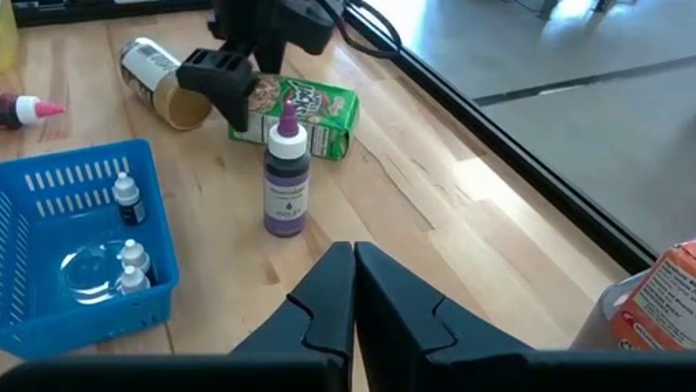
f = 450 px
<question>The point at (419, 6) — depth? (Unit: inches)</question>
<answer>~121.5 inches</answer>
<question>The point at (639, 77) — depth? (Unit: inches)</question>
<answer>~102.8 inches</answer>
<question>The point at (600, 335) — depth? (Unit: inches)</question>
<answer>~10.7 inches</answer>
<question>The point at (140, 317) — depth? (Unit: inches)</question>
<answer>~10.8 inches</answer>
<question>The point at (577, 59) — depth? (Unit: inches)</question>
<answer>~106.3 inches</answer>
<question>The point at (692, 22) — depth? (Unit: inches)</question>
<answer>~130.3 inches</answer>
